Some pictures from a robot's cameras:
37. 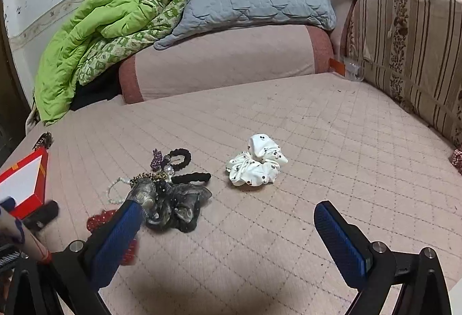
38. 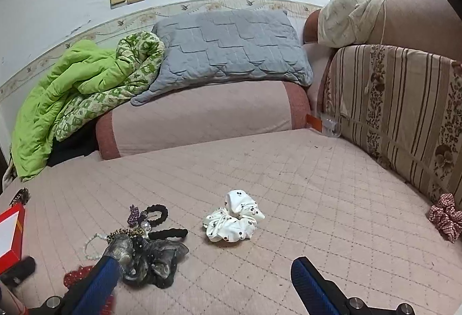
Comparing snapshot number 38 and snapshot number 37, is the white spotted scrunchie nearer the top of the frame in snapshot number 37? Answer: yes
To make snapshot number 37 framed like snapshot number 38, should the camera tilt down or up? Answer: up
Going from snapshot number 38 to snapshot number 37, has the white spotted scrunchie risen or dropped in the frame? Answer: risen
